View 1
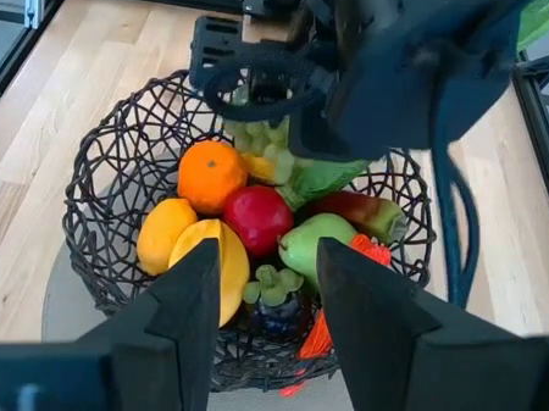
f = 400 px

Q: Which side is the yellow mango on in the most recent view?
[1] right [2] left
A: [2]
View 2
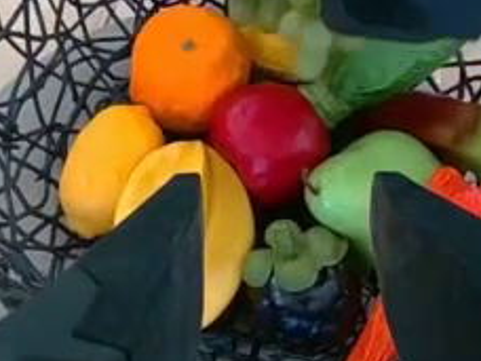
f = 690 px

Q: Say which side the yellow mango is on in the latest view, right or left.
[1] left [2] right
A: [1]
